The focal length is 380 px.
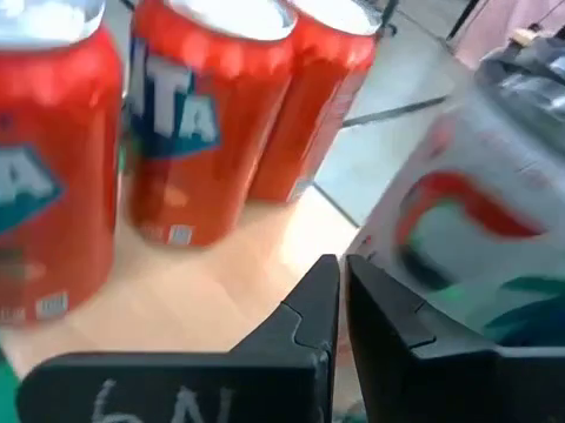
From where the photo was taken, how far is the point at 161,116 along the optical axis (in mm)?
148

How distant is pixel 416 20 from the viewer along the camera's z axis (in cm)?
427.9

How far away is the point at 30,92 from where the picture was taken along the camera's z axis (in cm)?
9.4

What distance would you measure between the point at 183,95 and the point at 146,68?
0.63 inches

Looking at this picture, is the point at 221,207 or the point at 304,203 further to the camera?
the point at 304,203

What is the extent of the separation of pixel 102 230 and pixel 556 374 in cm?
15.3

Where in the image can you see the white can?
(473,217)

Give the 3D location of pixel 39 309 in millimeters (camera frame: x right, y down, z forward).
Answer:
(-93, 38, 154)

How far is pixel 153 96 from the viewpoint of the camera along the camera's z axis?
0.144 m

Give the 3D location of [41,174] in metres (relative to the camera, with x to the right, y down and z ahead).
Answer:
(-0.065, -0.010, 0.109)

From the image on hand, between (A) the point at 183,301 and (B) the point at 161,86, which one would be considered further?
(A) the point at 183,301

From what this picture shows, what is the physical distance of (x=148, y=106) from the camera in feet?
0.485

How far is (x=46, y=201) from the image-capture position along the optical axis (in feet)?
0.383

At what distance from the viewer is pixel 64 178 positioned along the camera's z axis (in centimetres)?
11.4

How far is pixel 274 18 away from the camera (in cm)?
15.0

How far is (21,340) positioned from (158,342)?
0.170 ft

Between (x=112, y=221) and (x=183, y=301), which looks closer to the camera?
(x=112, y=221)

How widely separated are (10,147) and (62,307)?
0.087 metres
